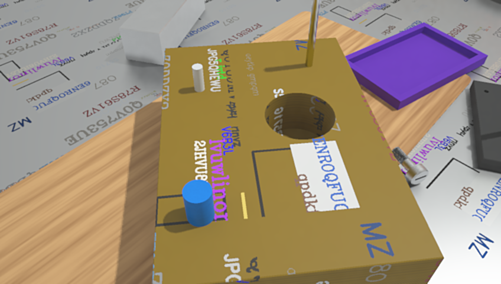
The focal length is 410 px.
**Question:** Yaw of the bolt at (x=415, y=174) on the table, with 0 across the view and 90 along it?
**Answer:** 67°

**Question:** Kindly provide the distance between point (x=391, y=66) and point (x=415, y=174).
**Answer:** 15.0 centimetres

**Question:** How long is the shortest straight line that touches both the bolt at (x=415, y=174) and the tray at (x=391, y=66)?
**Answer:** 5.7 centimetres

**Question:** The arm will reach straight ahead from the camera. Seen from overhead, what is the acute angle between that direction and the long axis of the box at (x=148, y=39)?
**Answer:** 15°

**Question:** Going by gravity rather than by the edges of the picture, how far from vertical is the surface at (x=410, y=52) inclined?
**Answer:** 90°

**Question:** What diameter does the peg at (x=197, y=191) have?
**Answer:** 1.5 centimetres

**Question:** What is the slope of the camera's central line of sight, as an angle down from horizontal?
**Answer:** 45°

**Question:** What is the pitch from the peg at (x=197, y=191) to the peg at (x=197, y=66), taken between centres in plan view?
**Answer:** 11.1 centimetres

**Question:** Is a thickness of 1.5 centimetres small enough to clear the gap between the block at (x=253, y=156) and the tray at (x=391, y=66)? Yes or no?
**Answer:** Yes

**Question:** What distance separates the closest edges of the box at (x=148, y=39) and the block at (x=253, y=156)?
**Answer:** 5.9 centimetres

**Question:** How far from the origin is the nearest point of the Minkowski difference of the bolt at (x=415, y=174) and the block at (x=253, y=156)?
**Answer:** 2.6 centimetres

